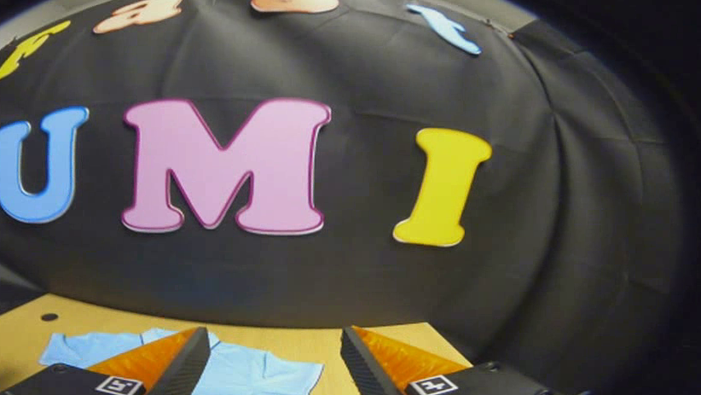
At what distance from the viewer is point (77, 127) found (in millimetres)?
241

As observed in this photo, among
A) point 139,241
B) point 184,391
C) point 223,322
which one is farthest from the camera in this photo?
point 223,322

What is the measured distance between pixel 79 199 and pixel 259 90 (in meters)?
0.41

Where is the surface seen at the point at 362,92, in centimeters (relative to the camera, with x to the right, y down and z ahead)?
(3.4, -20.6, 40.9)

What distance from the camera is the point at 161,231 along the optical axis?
1.189 ft

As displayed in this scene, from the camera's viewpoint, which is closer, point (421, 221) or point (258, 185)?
point (258, 185)

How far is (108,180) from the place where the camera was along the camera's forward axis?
0.30 meters

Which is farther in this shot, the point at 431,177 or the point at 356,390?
the point at 431,177

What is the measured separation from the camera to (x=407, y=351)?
0.10 metres

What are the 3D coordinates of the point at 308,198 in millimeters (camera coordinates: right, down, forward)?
(-71, 2, 431)

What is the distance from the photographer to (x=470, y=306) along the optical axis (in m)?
0.62

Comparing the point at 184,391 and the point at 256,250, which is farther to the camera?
the point at 256,250

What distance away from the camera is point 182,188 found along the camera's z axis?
35.6 cm

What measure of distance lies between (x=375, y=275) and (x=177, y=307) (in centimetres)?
44.7

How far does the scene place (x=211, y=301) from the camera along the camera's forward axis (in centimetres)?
44.1

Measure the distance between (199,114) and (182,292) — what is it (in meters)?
0.40

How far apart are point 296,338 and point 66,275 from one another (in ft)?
2.07

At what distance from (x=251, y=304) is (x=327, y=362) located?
0.725 feet

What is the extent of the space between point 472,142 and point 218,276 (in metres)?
0.62

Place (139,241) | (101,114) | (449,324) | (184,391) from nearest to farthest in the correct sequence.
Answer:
(184,391) < (101,114) < (139,241) < (449,324)

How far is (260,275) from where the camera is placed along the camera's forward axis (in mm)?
453

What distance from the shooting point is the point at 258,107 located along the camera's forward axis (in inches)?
14.37

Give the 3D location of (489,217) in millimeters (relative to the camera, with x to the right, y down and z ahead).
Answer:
(359, 34, 566)
